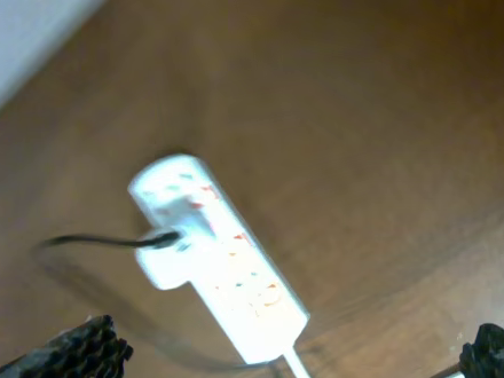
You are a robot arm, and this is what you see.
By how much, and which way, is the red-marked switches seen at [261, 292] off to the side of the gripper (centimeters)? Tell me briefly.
Maybe 3.3 cm left.

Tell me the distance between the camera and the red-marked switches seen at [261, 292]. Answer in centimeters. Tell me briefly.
Around 33.1 cm.

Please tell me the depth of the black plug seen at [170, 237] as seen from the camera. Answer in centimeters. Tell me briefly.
31.2 cm or so.

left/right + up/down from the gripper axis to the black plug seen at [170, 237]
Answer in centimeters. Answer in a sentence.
The alignment correction needed for the black plug seen at [170, 237] in the gripper frame is 10.9 cm left and 8.5 cm down.

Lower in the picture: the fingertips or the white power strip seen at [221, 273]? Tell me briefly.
The fingertips are lower in the picture.

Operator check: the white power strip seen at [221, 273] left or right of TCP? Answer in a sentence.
That's left.

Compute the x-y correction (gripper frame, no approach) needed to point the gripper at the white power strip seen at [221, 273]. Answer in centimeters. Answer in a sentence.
It's 7.1 cm left and 12.7 cm down in the gripper's frame.

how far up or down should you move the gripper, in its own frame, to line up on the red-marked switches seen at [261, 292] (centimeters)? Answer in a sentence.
You'd move 13.9 cm down.

